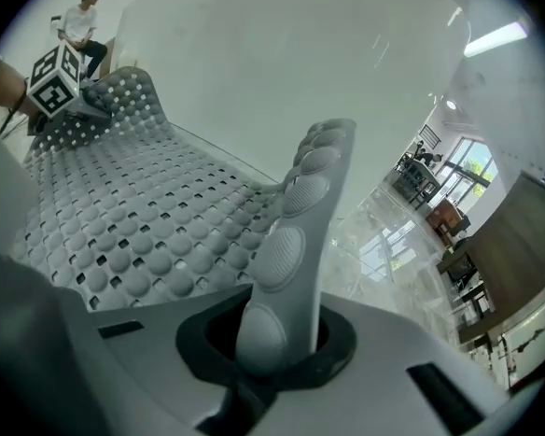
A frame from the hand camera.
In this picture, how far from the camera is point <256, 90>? 0.204 meters.
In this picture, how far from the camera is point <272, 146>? 0.258 meters.
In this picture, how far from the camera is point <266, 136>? 0.251 meters.
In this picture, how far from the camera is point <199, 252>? 0.134 meters.
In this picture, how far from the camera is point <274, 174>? 0.289 meters.
